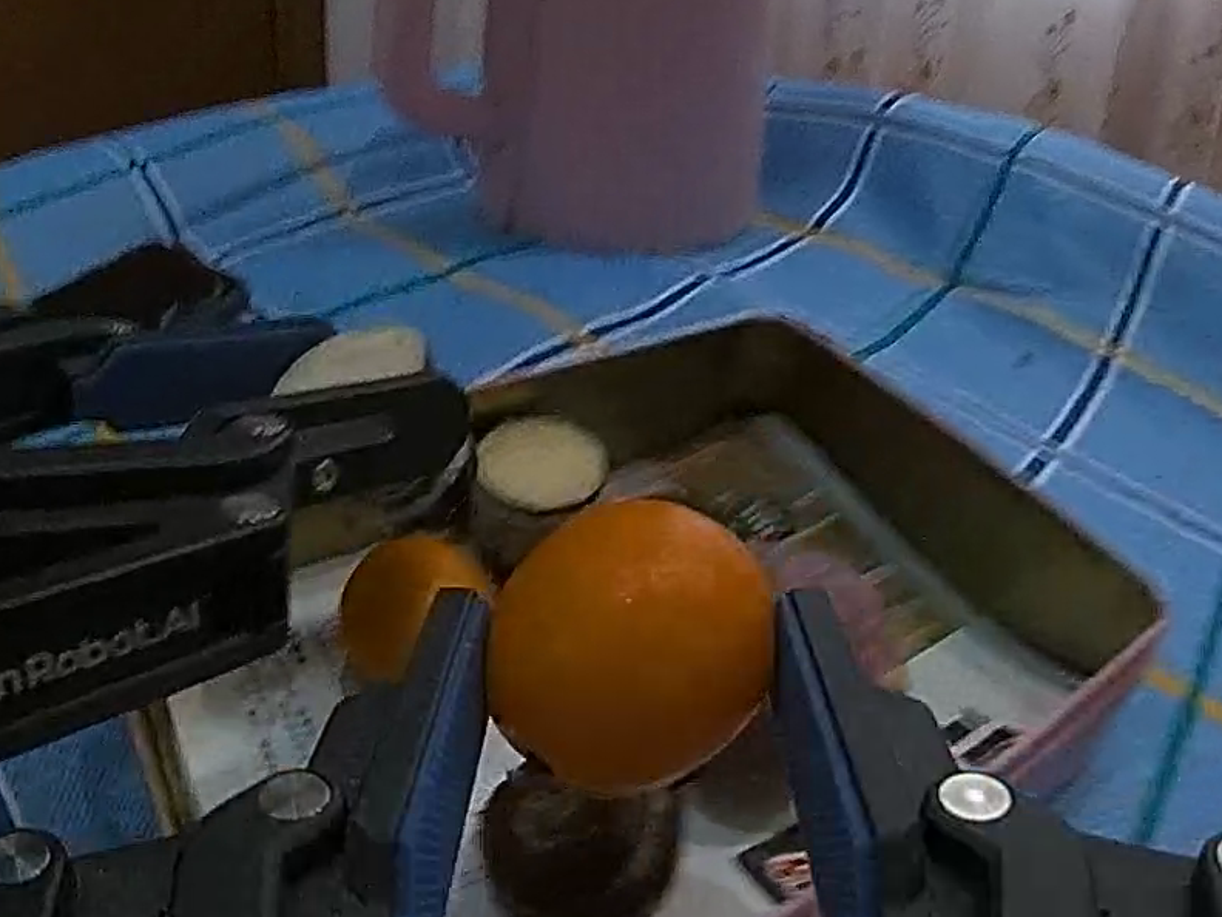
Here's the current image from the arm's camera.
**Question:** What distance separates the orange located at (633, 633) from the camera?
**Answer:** 10.6 cm

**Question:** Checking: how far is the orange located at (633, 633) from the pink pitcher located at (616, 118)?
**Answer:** 31.7 cm

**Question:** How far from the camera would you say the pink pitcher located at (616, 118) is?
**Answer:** 39.2 cm

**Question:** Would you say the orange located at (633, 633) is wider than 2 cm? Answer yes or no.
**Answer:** Yes

